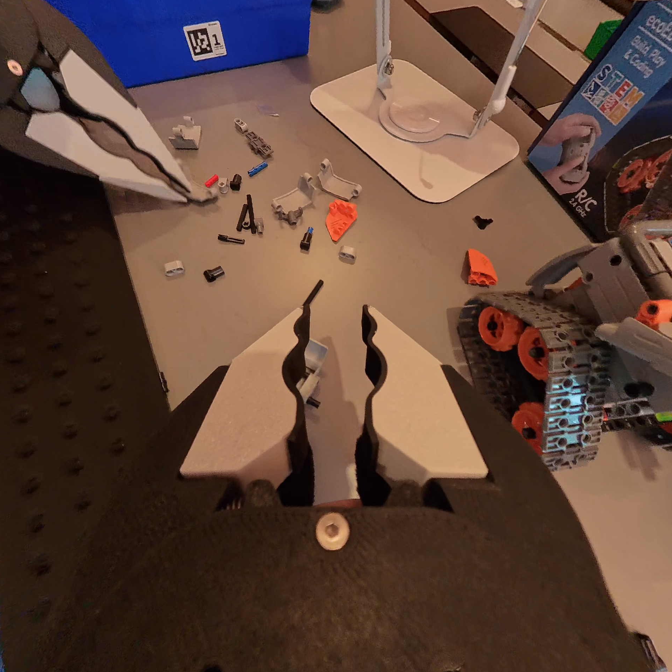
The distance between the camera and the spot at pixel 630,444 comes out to 217 mm.
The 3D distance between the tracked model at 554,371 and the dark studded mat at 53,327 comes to 323 mm.
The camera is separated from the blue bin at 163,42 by 311 mm.
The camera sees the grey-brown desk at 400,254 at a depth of 271 mm.
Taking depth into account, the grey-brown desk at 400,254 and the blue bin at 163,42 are 352 mm apart.
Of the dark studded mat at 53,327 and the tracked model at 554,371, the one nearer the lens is the tracked model.
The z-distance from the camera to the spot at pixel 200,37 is 321 mm.
